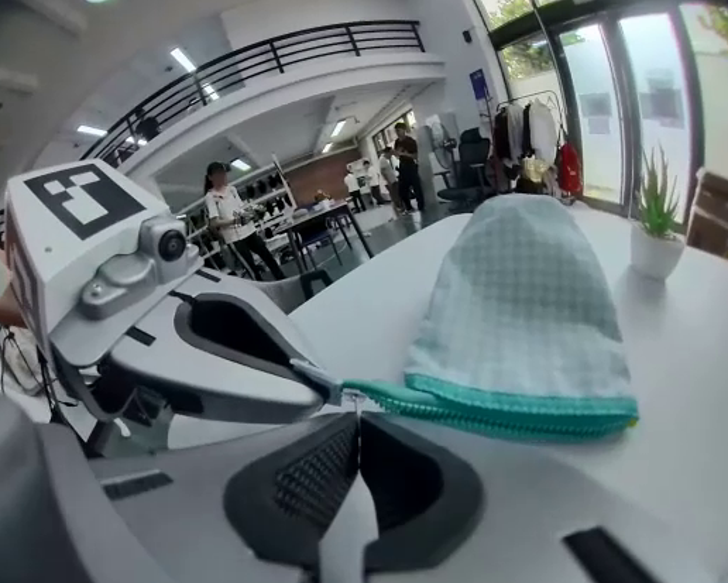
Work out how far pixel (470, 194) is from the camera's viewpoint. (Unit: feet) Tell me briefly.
Roughly 7 feet from the viewpoint.
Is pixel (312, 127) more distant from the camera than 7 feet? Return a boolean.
true
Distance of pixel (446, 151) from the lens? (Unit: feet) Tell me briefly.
I'd say 10 feet.
